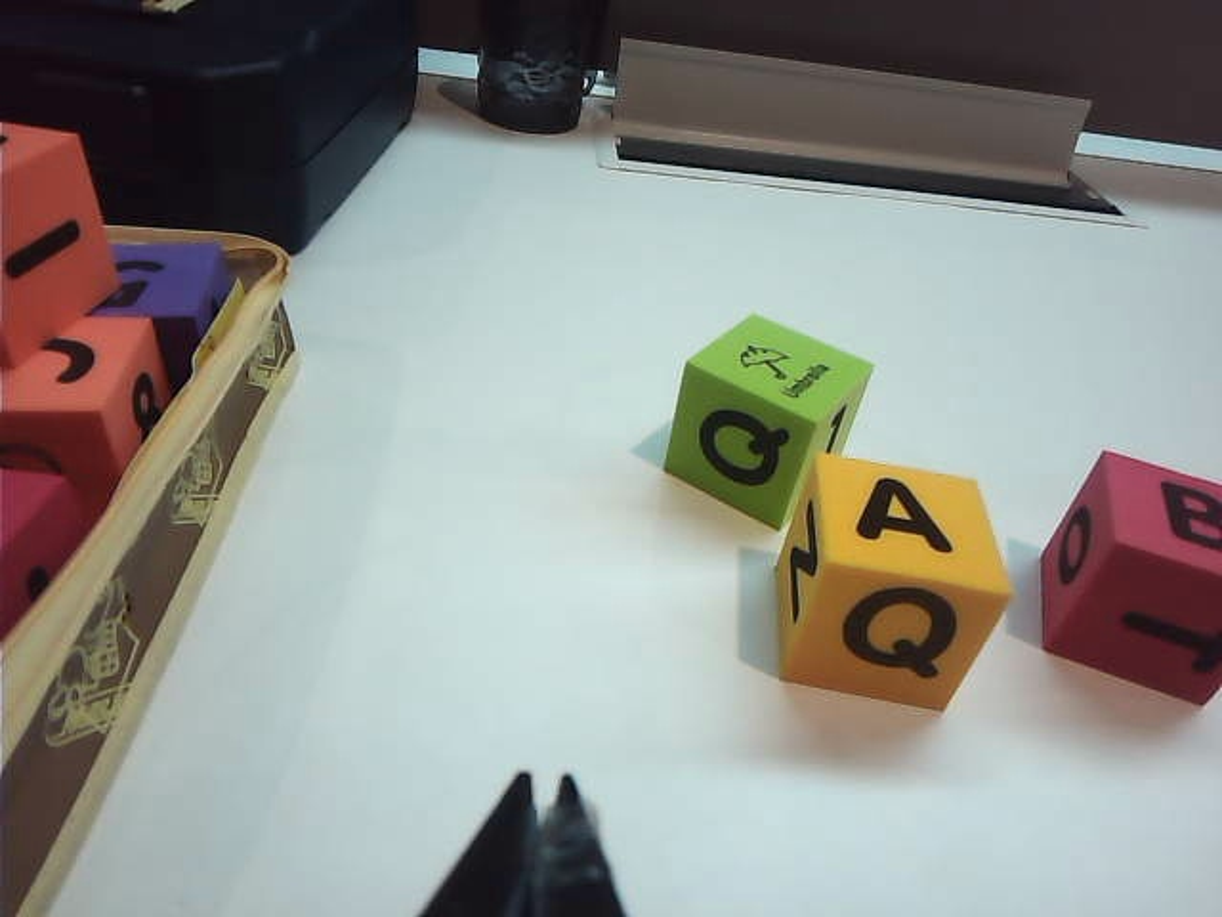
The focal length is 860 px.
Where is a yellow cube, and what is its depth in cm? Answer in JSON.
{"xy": [892, 583], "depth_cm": 23.4}
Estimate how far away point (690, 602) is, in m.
0.282
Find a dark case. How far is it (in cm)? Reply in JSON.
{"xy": [235, 115], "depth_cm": 37.2}
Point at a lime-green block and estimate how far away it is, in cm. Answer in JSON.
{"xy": [770, 396], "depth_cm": 29.2}
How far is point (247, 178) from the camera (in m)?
0.390
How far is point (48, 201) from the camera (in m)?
0.248
